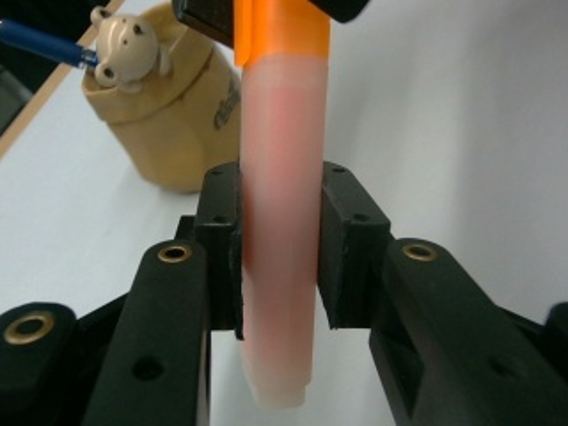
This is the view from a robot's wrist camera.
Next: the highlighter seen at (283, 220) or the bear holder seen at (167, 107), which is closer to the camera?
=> That's the highlighter.
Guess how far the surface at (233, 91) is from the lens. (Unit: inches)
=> Maybe 8.6 in.
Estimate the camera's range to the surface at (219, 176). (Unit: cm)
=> Somewhere near 10.4 cm.
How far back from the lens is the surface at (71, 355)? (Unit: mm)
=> About 60 mm.
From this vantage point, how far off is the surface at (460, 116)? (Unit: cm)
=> Roughly 19.4 cm from the viewpoint.
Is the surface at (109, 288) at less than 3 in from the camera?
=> no
